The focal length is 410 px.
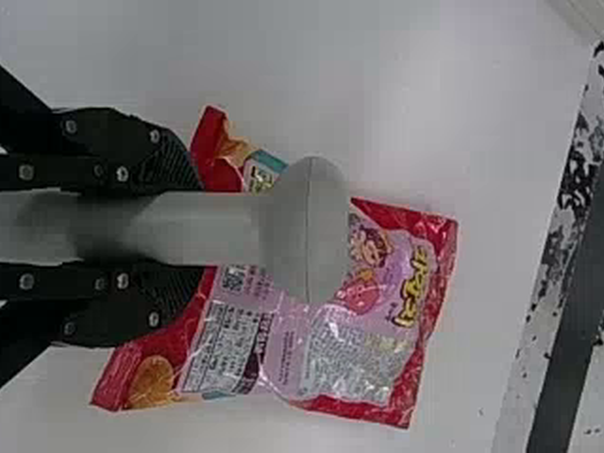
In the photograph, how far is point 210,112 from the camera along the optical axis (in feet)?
0.804

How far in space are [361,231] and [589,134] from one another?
1.931 metres

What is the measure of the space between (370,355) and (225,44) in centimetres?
24.3

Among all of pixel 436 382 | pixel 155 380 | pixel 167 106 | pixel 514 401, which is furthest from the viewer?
pixel 514 401

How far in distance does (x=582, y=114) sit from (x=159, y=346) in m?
2.013

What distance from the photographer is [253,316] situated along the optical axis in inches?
9.46

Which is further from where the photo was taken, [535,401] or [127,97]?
[535,401]

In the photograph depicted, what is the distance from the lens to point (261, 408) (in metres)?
0.313

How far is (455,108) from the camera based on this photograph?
0.375 meters

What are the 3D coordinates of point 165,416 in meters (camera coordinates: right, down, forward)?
(-0.092, 0.129, 0.284)

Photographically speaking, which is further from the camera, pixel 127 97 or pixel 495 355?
pixel 495 355

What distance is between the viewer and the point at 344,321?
0.917 feet

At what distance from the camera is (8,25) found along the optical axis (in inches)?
9.13

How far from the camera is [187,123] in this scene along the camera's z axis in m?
0.276

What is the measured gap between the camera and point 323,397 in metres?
0.296

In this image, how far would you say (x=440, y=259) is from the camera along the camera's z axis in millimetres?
333

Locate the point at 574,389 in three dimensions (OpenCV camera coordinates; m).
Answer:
(1.266, 0.760, 1.801)

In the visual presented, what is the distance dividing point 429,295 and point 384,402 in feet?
0.303

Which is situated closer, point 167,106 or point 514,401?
point 167,106

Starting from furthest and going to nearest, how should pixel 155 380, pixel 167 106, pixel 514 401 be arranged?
pixel 514 401 → pixel 167 106 → pixel 155 380

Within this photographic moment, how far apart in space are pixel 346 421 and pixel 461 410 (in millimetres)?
140

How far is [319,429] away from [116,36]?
0.319m

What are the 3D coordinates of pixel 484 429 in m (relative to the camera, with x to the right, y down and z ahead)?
(0.195, 0.218, 0.423)
